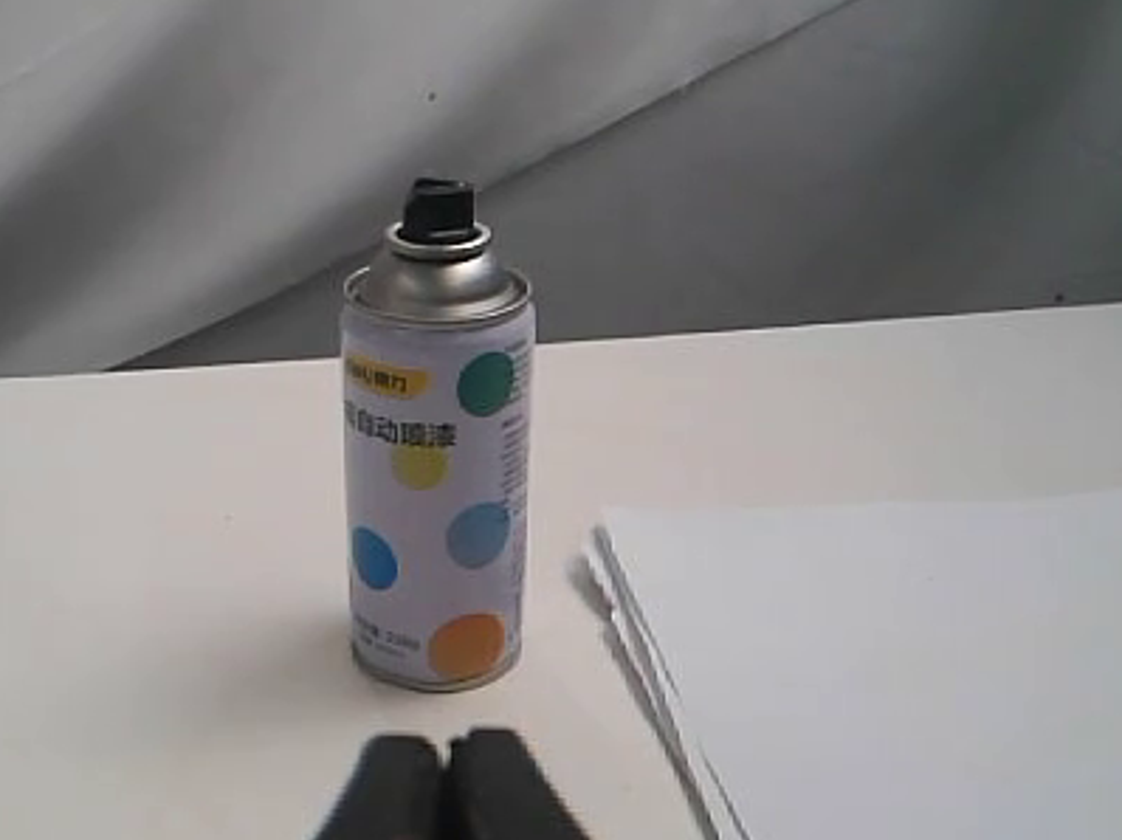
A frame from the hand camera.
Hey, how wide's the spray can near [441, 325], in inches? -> 2.3 inches
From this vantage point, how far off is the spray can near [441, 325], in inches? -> 15.9 inches
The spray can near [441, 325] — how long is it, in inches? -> 6.4 inches
